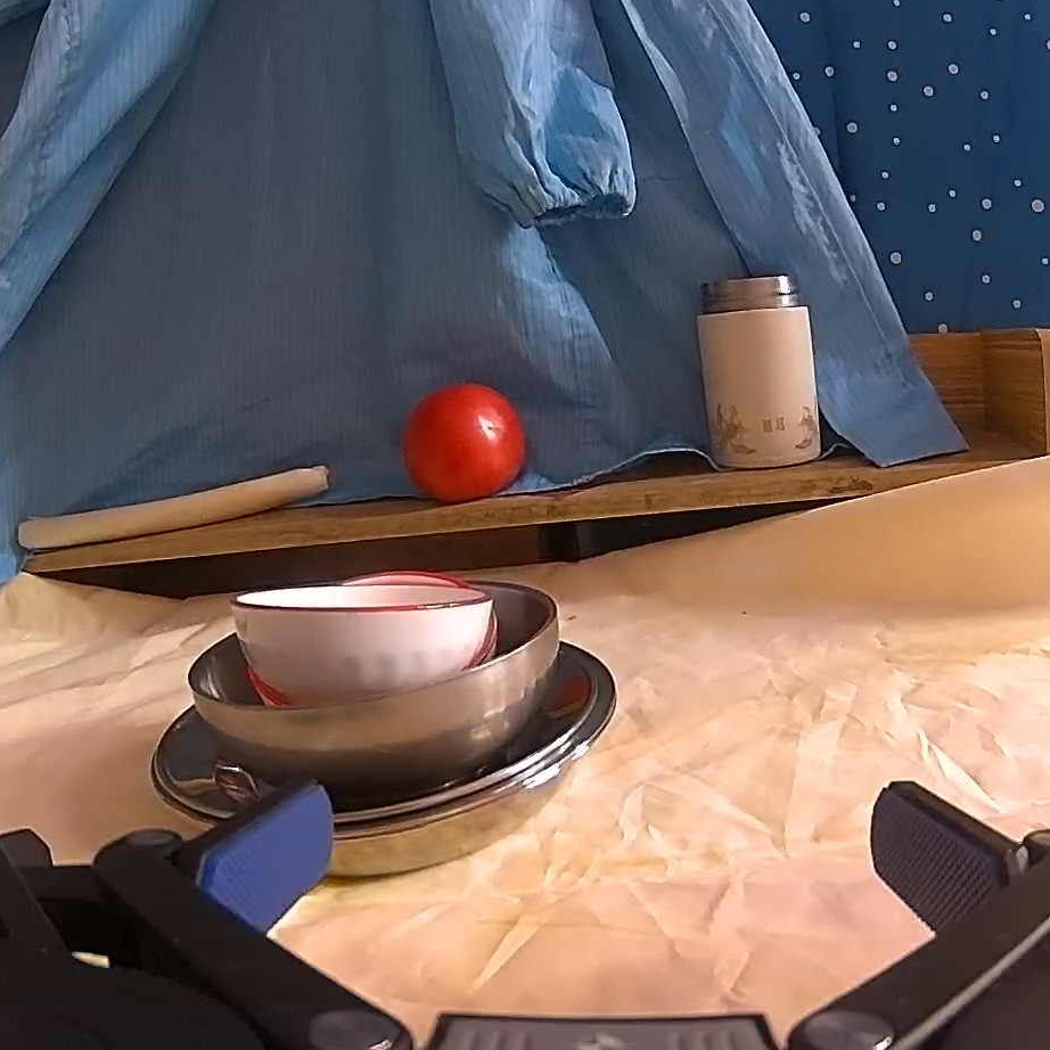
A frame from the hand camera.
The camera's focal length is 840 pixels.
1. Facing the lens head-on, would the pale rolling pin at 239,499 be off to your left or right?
right
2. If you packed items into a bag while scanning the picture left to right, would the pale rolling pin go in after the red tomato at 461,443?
no
